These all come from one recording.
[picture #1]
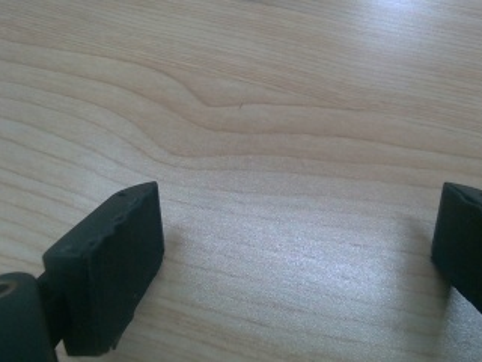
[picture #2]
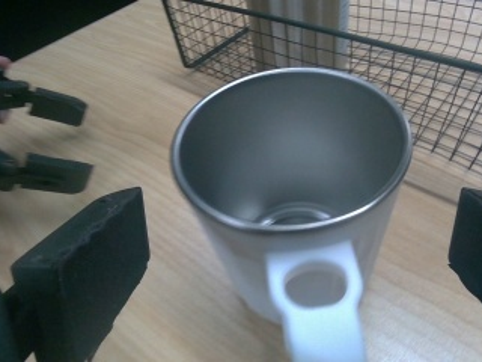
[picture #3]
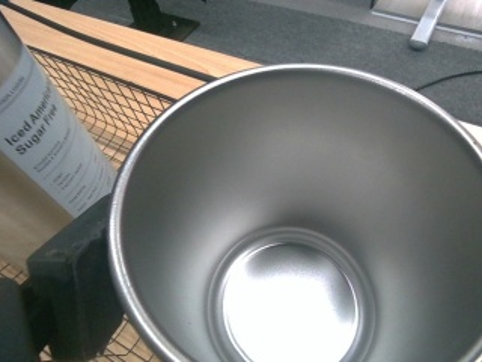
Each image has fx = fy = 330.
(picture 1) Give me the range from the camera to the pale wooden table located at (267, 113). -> 12.9 cm
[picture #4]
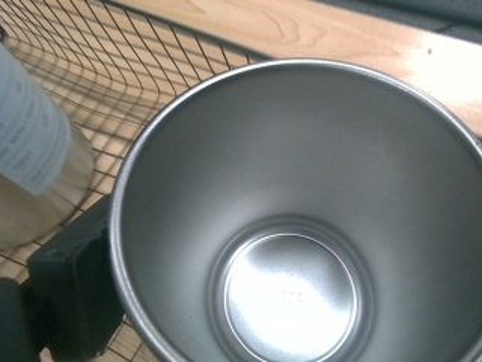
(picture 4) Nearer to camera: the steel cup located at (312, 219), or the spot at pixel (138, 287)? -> the spot at pixel (138, 287)
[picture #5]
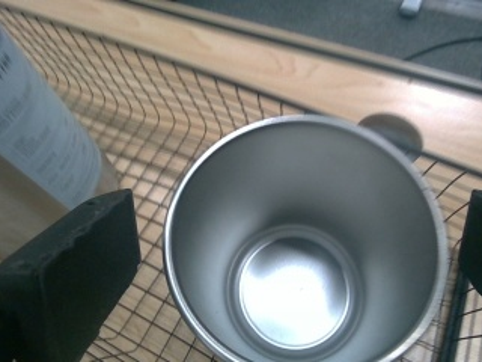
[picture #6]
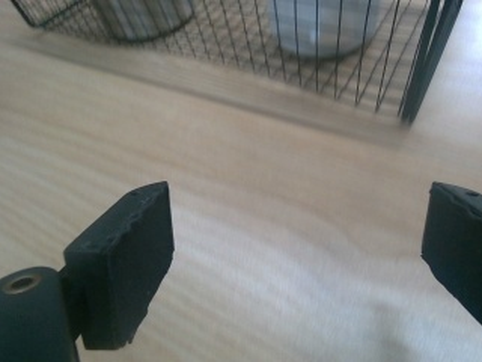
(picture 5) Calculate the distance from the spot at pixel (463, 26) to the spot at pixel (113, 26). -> 140.1 cm
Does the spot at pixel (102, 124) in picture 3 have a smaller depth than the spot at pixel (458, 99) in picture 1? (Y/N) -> N
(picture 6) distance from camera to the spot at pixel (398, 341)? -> 12.4 cm
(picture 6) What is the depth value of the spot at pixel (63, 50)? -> 32.0 cm
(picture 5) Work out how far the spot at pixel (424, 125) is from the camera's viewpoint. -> 23.5 cm
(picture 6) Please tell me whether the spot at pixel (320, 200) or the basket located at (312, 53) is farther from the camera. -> the basket located at (312, 53)
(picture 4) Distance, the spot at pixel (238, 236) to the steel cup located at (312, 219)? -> 2.6 cm
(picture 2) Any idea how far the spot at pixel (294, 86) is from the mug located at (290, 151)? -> 3.4 cm
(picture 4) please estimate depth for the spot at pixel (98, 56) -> 25.4 cm
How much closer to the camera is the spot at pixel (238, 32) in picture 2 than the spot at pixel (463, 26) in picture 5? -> 81.1 cm
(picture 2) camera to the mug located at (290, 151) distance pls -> 16.8 cm
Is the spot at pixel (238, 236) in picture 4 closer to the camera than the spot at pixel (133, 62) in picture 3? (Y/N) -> Y
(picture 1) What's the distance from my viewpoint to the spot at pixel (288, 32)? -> 14.9 cm
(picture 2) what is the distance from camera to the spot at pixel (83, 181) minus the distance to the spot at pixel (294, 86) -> 8.4 cm
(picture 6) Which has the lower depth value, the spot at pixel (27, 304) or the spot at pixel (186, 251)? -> the spot at pixel (27, 304)
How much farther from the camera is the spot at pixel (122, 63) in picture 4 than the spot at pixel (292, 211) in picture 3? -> 13.9 cm
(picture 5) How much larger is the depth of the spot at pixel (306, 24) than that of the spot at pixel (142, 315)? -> 109.7 cm
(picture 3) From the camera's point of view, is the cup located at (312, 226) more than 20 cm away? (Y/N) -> N
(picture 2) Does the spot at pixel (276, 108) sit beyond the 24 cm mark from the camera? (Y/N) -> N
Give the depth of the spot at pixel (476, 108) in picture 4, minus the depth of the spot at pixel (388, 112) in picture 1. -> 7.3 cm
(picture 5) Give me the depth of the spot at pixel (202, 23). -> 32.1 cm
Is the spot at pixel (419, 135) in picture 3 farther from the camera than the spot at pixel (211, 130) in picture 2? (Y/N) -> N
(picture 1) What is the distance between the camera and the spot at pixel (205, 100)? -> 13.4 cm
